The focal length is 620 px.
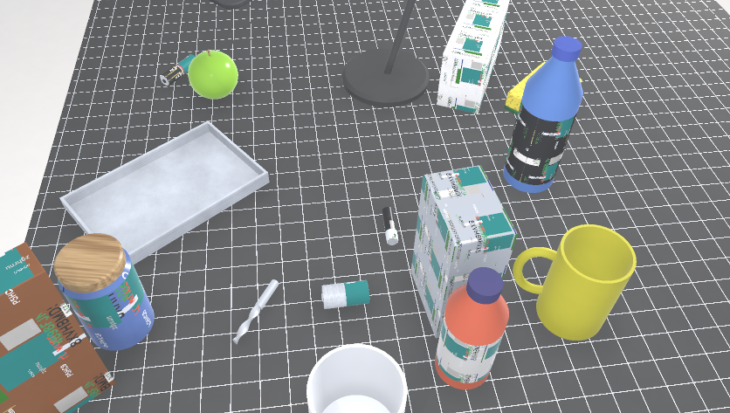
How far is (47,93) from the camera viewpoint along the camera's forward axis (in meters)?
2.305

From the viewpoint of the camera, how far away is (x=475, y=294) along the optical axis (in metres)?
0.527

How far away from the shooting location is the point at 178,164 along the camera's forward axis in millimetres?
826

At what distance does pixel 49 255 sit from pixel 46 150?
5.148 ft

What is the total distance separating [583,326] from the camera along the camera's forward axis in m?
0.642

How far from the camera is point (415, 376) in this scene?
24.95 inches

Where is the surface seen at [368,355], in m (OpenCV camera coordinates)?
(0.003, 0.133, 0.553)

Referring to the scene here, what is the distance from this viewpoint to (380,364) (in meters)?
0.555

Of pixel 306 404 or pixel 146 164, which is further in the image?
pixel 146 164

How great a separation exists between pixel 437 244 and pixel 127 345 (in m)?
0.335

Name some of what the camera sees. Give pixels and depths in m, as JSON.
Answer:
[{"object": "box", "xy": [471, 53], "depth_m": 0.853}, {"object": "battery", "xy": [176, 71], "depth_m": 0.940}, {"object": "bottle", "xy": [545, 120], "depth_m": 0.717}, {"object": "tray", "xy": [166, 191], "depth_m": 0.793}]

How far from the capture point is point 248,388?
0.623 metres

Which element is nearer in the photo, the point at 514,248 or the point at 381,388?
the point at 381,388

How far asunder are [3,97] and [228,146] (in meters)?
1.870

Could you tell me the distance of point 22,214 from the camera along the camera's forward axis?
6.287 feet

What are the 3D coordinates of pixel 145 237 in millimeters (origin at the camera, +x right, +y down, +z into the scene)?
(-263, 38, 743)

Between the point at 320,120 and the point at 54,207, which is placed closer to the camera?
the point at 54,207

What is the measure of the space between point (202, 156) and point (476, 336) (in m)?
0.467
